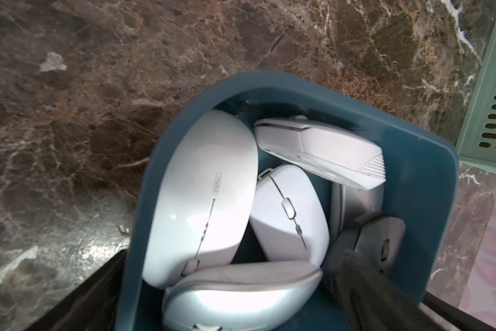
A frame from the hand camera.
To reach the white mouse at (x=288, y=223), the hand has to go right.
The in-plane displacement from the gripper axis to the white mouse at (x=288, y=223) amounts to 1.4 inches right and 0.9 inches down.
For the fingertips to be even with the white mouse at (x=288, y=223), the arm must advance 1.6 inches.
